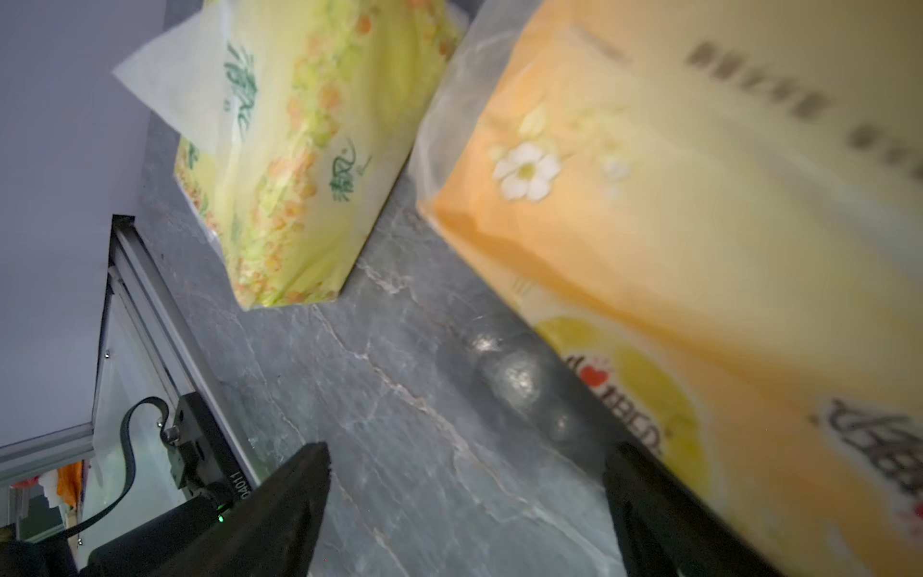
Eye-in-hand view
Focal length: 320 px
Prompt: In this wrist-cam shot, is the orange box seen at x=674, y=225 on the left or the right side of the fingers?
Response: right

